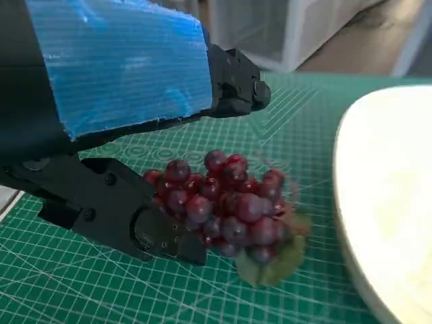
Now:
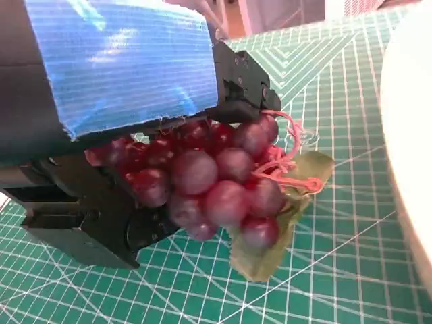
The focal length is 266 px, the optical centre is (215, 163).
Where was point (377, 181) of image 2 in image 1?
[325, 202]
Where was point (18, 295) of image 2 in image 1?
[63, 270]
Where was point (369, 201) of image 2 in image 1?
[320, 214]
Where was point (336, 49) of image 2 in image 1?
[303, 101]
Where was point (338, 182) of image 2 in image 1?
[302, 200]
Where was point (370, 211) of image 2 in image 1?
[320, 220]
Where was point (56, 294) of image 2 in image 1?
[98, 269]
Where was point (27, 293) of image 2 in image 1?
[71, 268]
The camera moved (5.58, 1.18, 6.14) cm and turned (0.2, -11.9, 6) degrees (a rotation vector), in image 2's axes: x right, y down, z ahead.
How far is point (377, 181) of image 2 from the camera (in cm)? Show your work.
Same point in image 1: (325, 202)
Lens distortion: small
Corrected for the turn = (325, 202) rotated by (-0.2, 11.9, -6) degrees = (401, 191)
Parallax in x = 401 − 377 = 24 px
Pixels from centre = 401 − 215 = 186 px
Depth = (focal length × move right − pixels from centre × move ahead) ÷ parallax = (266 × 5.58 − 186 × 6.14) ÷ 24 = (1484.28 − 1142.04) ÷ 24 = 342.24 ÷ 24 = 14.3 cm
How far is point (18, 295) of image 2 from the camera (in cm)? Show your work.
Same point in image 1: (63, 270)
Lens distortion: small
Corrected for the turn = (63, 270) rotated by (-0.2, 11.9, -6) degrees = (140, 273)
Parallax in x = 140 − 18 = 122 px
Pixels from centre = 140 − 215 = -75 px
Depth = (focal length × move right − pixels from centre × move ahead) ÷ parallax = (266 × 5.58 − (-75) × 6.14) ÷ 122 = (1484.28 − (-460.5)) ÷ 122 = 1944.78 ÷ 122 = 15.9 cm
